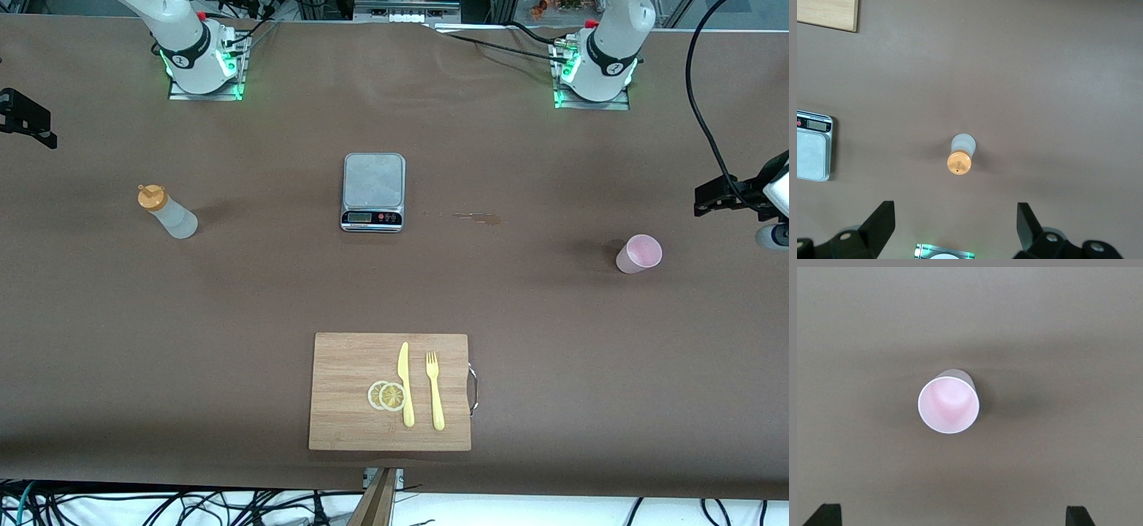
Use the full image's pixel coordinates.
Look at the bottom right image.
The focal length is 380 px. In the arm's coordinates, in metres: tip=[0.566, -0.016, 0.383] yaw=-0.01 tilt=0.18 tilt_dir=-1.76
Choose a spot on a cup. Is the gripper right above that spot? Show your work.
Cup: at (948, 404)
Spot straight below the gripper: (980, 342)
Offset right in the picture ~ -0.046 m
Offset up in the picture ~ -0.082 m
Picture right, in the arm's axes = (cos(yaw), sin(yaw)) = (cos(-0.01), sin(-0.01)) = (1.000, -0.010)
Picture up, in the arm's axes = (-sin(yaw), cos(yaw)) = (0.010, 1.000)
Move = offset right * picture right + offset up * picture up = -0.046 * (1.000, -0.010) + (-0.082) * (0.010, 1.000) = (-0.047, -0.082) m
Goal = tip + move = (0.566, -0.016) + (-0.047, -0.082) = (0.519, -0.098) m
Distance to move = sqrt((-0.047)**2 + (-0.082)**2) = 0.095 m
Lined up (within 0.02 m)? 0.095 >= 0.02, so no
